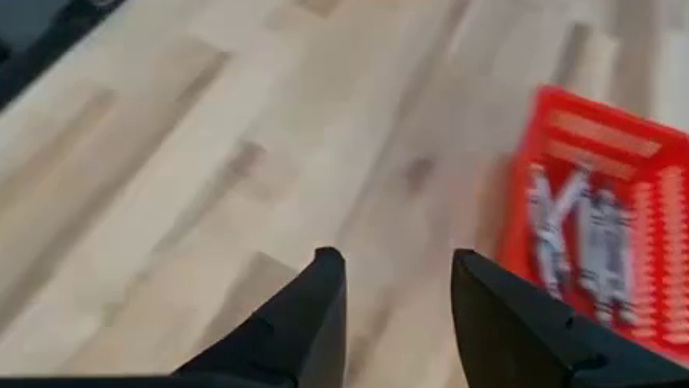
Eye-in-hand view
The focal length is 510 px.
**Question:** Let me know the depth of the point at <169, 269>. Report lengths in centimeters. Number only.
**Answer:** 29.1

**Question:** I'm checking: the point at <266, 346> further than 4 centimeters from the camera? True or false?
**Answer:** true

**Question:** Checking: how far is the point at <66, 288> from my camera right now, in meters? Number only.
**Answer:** 0.278

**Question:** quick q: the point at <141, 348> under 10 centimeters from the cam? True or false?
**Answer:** false

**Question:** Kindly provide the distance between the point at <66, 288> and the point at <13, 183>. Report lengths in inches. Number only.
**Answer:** 2.9

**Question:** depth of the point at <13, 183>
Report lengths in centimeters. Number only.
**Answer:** 29.9

